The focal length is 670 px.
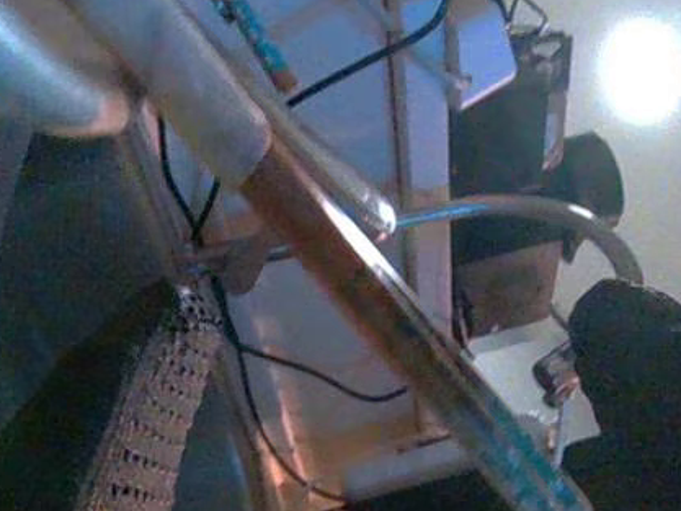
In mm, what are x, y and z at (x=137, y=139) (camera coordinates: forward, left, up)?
(413, 127, 72)

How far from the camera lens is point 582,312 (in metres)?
0.103

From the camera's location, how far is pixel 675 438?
7.5cm

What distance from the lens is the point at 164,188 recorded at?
0.465 metres

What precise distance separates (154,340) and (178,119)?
28mm

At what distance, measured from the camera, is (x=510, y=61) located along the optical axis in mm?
494

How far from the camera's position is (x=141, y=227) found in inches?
17.61

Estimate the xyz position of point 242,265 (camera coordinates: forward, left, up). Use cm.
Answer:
(50.6, 7.5, -0.8)

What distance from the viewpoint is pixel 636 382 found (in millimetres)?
85

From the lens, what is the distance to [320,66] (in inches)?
19.33

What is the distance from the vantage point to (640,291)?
0.096 metres

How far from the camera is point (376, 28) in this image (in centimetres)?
48.0

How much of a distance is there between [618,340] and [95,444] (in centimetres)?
6.9

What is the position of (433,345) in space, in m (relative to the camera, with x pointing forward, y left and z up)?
(0.100, -0.014, -0.014)

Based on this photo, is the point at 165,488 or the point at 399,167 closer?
the point at 165,488

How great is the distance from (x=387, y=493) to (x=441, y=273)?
23.0 cm

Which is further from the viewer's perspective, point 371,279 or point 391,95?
point 391,95

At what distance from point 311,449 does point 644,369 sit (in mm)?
716

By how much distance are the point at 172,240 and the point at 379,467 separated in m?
0.353

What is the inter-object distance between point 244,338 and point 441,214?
0.243 m
